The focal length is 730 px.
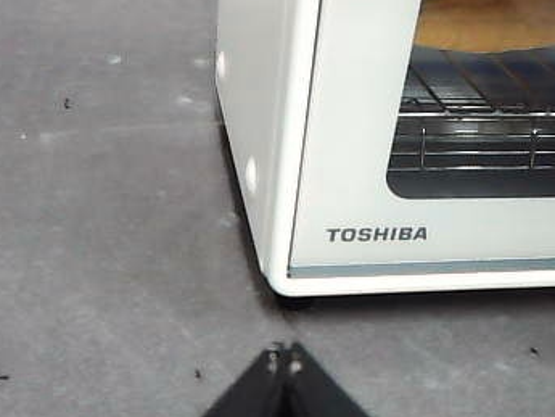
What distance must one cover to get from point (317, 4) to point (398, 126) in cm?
5.9

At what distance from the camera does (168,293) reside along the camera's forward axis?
323 millimetres

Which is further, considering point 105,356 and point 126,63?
point 126,63

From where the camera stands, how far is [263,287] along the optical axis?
1.089 ft

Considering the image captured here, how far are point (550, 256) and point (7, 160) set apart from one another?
28.5 cm

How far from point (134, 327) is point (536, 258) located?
169mm

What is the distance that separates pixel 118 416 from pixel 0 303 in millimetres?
81

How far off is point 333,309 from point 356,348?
24 millimetres

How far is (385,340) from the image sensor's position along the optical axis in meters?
0.310

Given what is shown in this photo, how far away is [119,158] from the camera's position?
418mm

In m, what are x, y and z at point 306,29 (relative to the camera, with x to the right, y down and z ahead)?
(0.009, -0.057, 0.233)

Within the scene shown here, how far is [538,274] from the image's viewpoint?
0.304 metres

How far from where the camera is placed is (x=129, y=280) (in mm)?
328

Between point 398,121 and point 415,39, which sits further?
point 398,121

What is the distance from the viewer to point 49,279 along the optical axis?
32.4cm

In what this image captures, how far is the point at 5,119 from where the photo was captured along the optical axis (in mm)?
445

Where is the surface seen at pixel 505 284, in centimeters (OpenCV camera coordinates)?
(9.6, 3.2, 30.7)

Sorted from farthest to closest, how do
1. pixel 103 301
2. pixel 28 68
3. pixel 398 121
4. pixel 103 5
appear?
pixel 103 5
pixel 28 68
pixel 103 301
pixel 398 121

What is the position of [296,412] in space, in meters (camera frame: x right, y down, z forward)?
(0.003, 0.029, 0.103)

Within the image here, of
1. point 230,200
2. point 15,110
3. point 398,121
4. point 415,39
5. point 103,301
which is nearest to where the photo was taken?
point 415,39

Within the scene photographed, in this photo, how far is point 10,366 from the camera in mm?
279

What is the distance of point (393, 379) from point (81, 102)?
0.287m

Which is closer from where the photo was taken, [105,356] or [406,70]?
[406,70]
